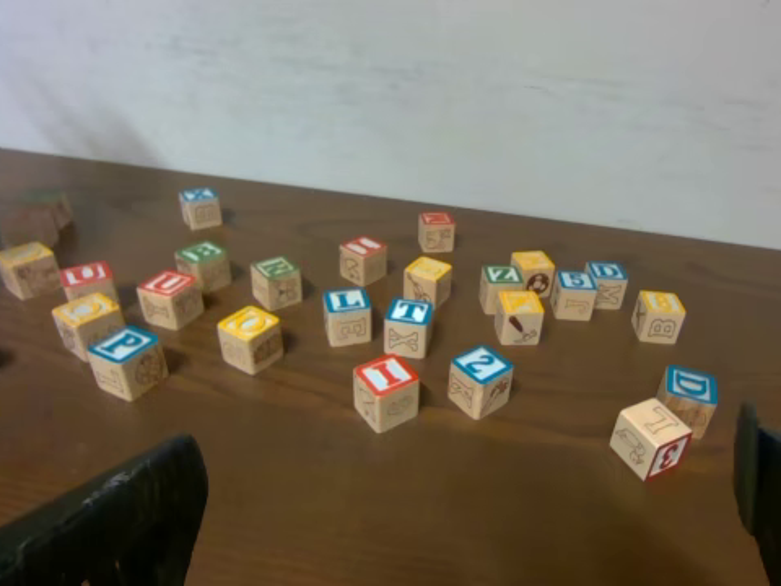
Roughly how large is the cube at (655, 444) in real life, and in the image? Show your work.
Real size ≈ 4.6 cm
Endpoints: (622, 411), (676, 465)
Apparent size = √((676 - 622)² + (465 - 411)²) = 76 px
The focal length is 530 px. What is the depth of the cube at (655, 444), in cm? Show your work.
Distance = focal length × real size / apparent size = 530 × 4.6 / 76 = 32.1 cm
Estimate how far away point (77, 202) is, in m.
0.56
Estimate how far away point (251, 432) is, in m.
0.31
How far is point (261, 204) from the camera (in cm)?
58.5
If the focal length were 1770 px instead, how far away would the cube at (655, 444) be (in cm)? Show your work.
Distance = focal length × real size / apparent size = 1770 × 4.6 / 76 = 107.1 cm
